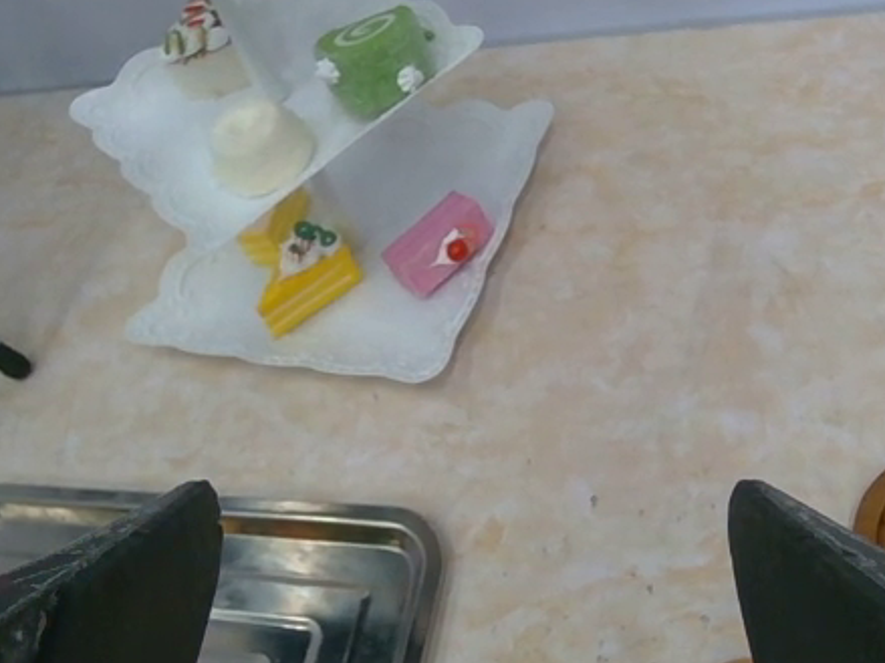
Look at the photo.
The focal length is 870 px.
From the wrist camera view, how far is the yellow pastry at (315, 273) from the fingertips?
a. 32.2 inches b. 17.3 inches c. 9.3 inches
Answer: b. 17.3 inches
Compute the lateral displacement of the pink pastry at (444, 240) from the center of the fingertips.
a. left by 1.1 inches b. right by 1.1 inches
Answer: a. left by 1.1 inches
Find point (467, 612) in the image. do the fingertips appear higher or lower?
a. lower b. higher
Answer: b. higher
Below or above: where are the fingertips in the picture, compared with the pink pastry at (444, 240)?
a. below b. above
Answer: a. below
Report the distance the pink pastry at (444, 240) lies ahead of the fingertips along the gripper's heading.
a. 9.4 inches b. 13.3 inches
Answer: b. 13.3 inches
